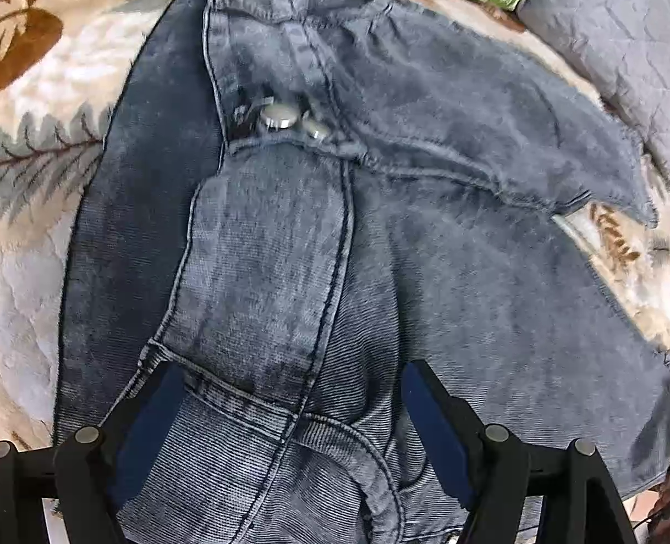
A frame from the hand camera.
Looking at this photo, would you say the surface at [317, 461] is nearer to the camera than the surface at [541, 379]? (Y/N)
Y
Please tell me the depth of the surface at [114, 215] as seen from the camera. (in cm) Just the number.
11.6
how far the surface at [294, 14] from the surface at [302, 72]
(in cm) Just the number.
6.3
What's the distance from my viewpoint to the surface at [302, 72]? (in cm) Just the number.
15.1
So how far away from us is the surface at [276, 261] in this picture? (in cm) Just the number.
12.3
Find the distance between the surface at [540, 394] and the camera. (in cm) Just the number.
15.8
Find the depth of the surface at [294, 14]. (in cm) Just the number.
16.7
